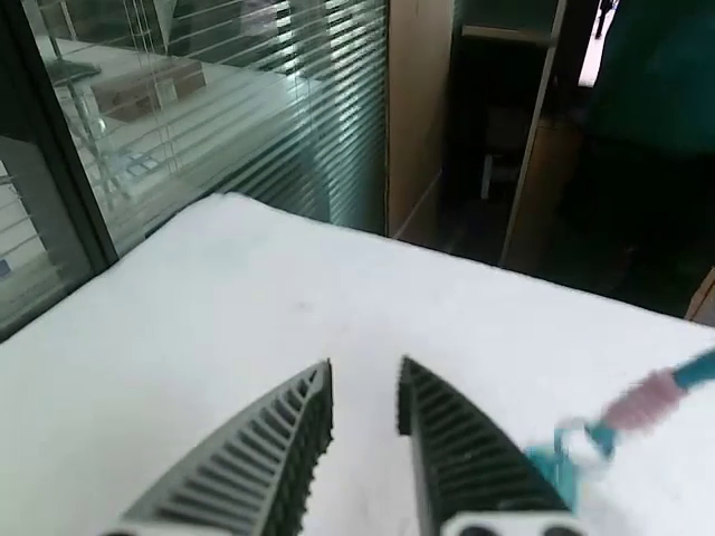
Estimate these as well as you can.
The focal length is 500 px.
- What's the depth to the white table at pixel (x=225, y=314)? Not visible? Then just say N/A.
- Approximately 49.9 cm
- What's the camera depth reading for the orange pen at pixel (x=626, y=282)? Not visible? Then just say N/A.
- N/A
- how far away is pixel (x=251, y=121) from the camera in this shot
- Approximately 72.3 cm
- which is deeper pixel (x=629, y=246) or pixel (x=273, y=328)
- Pixel (x=629, y=246)
